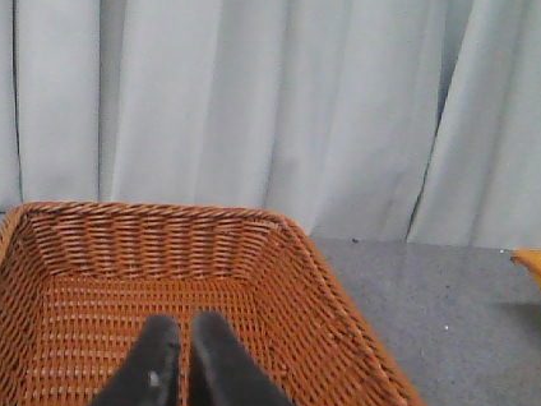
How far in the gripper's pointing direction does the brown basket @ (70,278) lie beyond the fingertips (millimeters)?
371
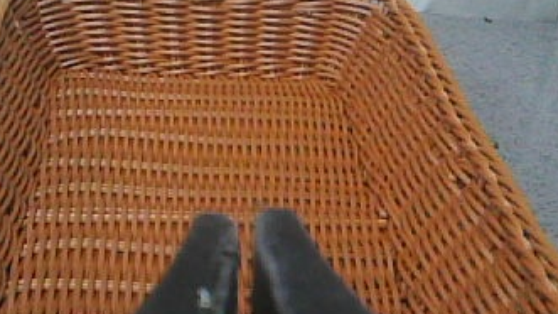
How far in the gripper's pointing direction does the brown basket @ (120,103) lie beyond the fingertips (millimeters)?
335
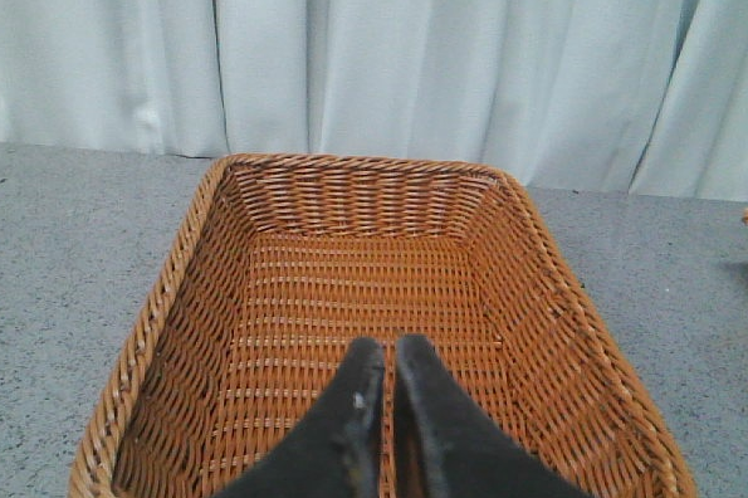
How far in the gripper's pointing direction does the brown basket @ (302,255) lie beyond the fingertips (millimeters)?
338
